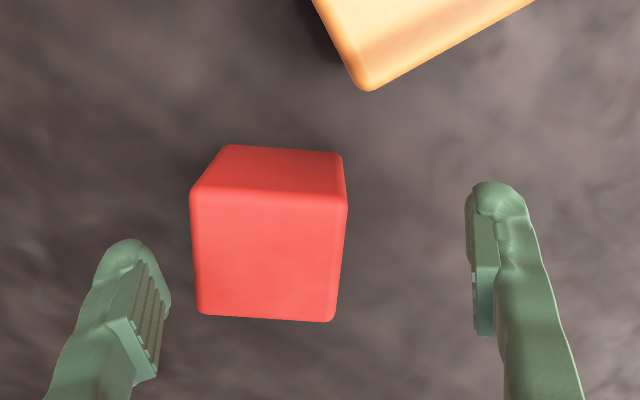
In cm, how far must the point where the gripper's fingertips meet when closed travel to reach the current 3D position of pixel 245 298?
2.8

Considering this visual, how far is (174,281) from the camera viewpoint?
0.642 feet

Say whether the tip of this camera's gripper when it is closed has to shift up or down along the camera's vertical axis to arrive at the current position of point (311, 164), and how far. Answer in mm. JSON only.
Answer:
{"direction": "up", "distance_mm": 29}

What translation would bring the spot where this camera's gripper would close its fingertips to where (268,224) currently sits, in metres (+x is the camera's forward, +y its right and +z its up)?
(-0.010, -0.012, 0.008)

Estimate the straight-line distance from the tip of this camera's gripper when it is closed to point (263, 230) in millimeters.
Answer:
18

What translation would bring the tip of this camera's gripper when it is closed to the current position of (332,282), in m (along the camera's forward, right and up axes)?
(0.000, 0.008, -0.012)

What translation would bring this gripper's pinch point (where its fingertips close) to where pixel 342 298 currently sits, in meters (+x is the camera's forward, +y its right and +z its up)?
(0.064, 0.015, -0.033)

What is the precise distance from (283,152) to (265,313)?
0.06m

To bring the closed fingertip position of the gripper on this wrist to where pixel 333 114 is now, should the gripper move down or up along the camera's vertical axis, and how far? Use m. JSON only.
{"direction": "up", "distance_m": 0.050}

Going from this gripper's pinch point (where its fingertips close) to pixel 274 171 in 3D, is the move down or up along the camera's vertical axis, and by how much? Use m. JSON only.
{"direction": "up", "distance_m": 0.026}

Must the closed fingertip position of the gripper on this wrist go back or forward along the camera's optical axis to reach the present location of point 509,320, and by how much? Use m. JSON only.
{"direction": "back", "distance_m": 0.054}

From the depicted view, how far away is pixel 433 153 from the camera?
0.547 feet

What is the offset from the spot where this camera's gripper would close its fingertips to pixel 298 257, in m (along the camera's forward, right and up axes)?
(-0.005, -0.003, -0.003)

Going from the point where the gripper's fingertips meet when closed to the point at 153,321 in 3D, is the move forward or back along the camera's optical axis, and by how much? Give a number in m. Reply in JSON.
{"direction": "back", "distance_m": 0.017}

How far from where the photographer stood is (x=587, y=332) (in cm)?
20.7

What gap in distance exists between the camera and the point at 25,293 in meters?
0.20

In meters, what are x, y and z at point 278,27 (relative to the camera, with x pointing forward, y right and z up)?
(0.147, -0.015, 0.063)

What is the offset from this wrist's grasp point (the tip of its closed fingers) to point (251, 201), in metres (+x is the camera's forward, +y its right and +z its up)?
(-0.013, -0.017, 0.015)

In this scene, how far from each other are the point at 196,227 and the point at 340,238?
0.05 meters

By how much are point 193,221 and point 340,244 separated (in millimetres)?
47
